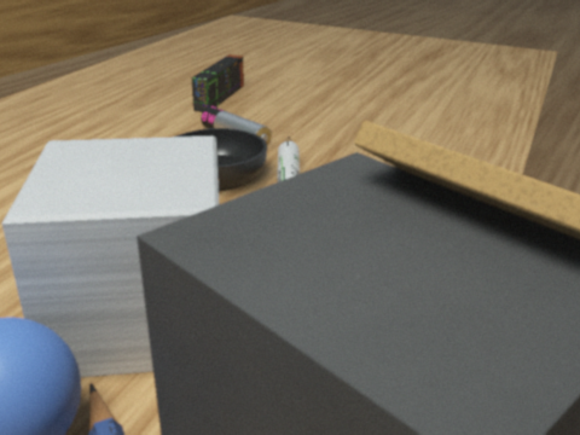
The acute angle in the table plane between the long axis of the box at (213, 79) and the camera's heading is 17 deg.
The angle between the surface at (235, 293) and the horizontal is 0 deg.
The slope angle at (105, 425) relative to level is 1 deg.
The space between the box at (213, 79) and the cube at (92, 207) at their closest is 195 mm.
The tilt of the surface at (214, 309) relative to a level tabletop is 90 deg.
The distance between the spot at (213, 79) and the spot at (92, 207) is 263 mm.
